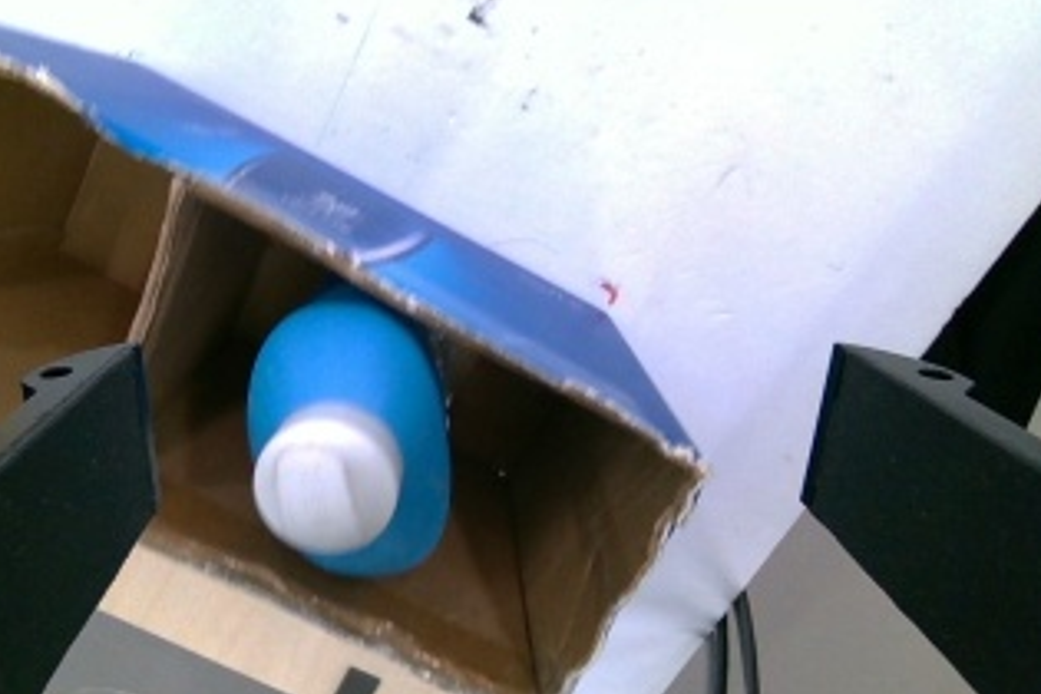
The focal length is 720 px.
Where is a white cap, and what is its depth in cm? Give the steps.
Position in the image: (348, 444)
Opposite edges: (280, 538), (381, 420)
Size in the image = sqrt((381 - 280)^2 + (538 - 420)^2) = 155 px
Real size ≈ 3.4 cm
Depth = focal length * real size / size in the image = 720 * 3.4 / 155 = 15.8 cm
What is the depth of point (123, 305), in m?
0.329
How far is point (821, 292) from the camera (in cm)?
33.2
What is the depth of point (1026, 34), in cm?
29.5
